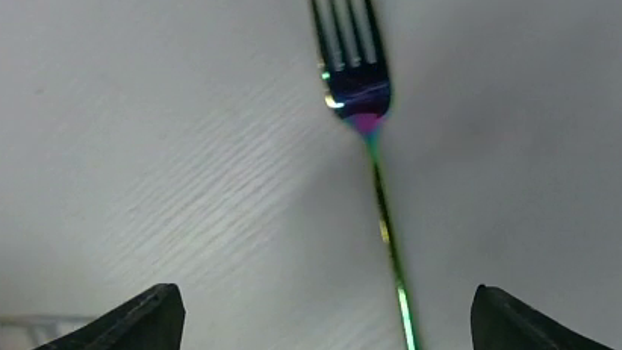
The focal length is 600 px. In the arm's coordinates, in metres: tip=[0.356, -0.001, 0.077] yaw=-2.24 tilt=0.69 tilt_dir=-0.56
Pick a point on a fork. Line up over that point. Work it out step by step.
Fork: pixel (388, 228)
Spot straight below the gripper: (344, 235)
Offset right in the image: about 0.015 m
Offset up in the image: about 0.003 m
Image right, in the arm's axes = (cos(yaw), sin(yaw)) = (cos(-2.24), sin(-2.24)) = (-0.620, -0.784)
Image up, in the arm's axes = (-sin(yaw), cos(yaw)) = (0.784, -0.620)
Move = offset right * image right + offset up * image up = 0.015 * (-0.620, -0.784) + 0.003 * (0.784, -0.620) = (-0.007, -0.014) m
Goal = tip + move = (0.356, -0.001) + (-0.007, -0.014) = (0.349, -0.015) m
Distance to move = sqrt((-0.007)^2 + (-0.014)^2) = 0.016 m
Lined up before moving (within 0.02 m)? 0.016 < 0.02, so yes
